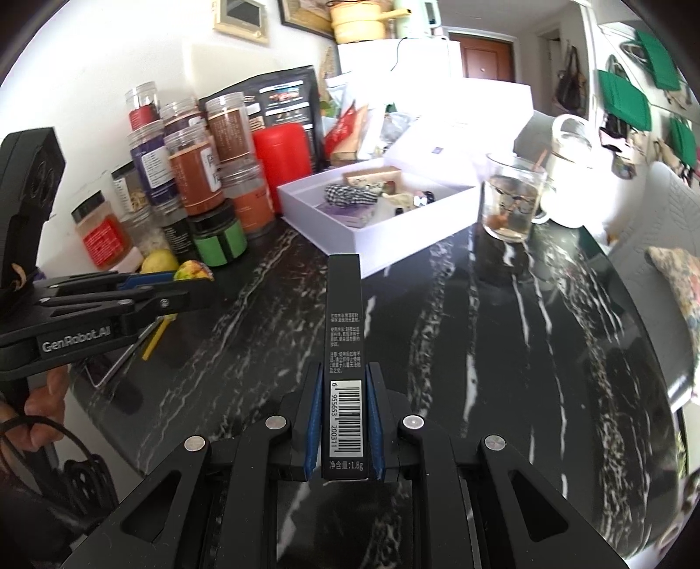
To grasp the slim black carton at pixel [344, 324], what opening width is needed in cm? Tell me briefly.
The slim black carton at pixel [344, 324] measures 1.7 cm across.

